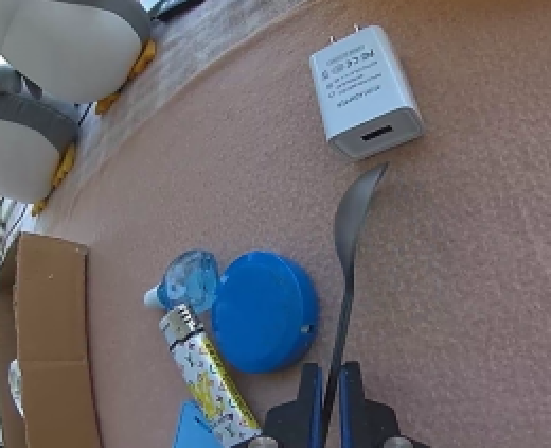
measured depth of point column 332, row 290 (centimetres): 14
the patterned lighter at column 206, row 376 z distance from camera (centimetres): 15
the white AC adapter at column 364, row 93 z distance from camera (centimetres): 13
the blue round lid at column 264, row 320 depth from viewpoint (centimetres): 14
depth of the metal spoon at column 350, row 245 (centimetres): 12
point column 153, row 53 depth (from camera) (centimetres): 32
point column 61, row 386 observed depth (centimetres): 22
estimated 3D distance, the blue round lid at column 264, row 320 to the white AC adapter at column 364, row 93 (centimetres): 9
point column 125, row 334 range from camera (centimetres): 23
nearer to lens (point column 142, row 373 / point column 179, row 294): point column 179, row 294
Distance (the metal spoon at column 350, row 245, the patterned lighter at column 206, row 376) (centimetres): 8
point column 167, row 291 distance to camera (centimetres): 18
